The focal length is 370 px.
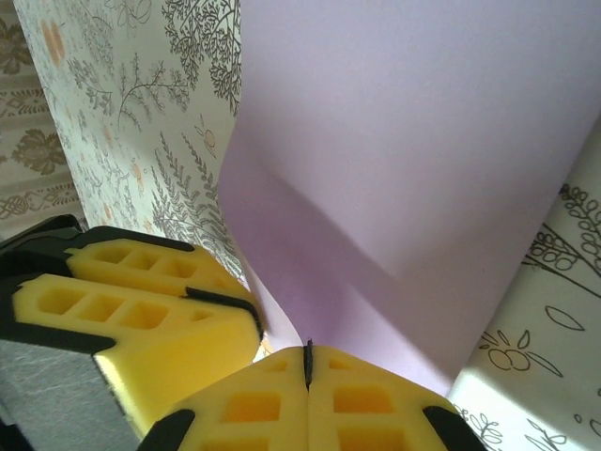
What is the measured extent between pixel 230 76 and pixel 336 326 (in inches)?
3.61

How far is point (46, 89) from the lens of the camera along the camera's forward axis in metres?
0.438

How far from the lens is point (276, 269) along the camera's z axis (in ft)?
0.470

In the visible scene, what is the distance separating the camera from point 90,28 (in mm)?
229

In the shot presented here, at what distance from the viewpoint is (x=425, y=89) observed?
0.074 metres

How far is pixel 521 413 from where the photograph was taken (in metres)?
0.082

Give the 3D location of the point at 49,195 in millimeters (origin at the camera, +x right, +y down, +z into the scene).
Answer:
(-392, -45, 560)

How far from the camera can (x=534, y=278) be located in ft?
0.229

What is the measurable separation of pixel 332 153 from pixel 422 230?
0.107 ft

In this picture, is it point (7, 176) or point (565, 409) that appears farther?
point (7, 176)

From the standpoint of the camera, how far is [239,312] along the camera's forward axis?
10.3cm

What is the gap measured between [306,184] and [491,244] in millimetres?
57

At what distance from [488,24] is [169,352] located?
9.7cm

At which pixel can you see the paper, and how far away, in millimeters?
[423, 141], 79 millimeters

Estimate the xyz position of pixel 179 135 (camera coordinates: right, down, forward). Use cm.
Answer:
(-6.0, -4.3, 17.7)

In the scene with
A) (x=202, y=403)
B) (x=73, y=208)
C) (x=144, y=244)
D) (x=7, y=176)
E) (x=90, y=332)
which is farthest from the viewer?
(x=73, y=208)

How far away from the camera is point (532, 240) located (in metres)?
0.068

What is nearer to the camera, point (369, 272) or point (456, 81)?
point (456, 81)
